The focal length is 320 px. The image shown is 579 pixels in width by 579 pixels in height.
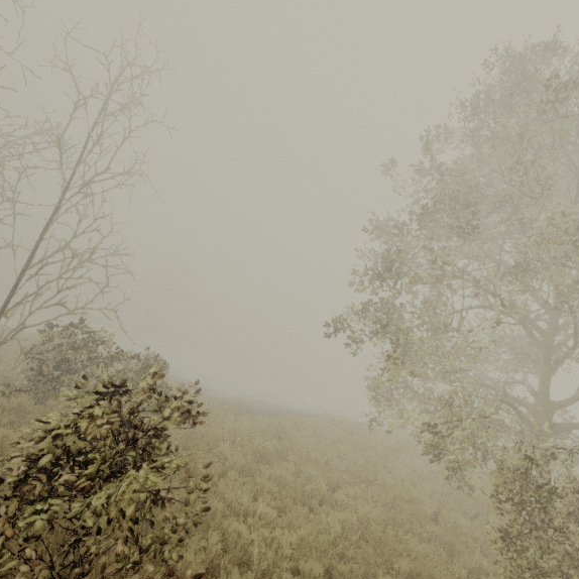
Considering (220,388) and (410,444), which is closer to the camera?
(410,444)

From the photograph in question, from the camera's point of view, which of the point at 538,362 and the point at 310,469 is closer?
the point at 310,469

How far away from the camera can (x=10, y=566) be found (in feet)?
11.4

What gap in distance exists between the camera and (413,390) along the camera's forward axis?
41.7ft

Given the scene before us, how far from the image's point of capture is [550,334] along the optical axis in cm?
978

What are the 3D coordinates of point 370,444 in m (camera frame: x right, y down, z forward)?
(3.57, 6.78, 13.87)

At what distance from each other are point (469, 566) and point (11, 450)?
9.43 meters

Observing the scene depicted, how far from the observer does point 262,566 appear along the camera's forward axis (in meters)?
5.17

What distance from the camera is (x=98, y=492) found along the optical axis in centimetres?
341

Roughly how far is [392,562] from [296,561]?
2005mm

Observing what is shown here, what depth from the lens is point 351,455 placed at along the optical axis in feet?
38.2

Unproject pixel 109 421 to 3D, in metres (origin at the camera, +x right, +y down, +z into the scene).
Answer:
(-2.08, 1.54, 3.83)

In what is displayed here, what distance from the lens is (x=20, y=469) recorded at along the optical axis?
4174 mm

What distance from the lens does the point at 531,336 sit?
966cm

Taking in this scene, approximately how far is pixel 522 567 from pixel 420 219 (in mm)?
7555

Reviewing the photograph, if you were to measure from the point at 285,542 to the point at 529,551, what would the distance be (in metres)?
3.92

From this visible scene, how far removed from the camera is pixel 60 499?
3566 millimetres

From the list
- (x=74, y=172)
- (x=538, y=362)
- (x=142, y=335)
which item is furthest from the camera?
(x=142, y=335)

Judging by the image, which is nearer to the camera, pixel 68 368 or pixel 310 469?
pixel 310 469

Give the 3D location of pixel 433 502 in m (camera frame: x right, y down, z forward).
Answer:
(4.07, 6.04, 8.89)

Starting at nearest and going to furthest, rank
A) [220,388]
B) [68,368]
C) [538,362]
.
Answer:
[538,362]
[68,368]
[220,388]
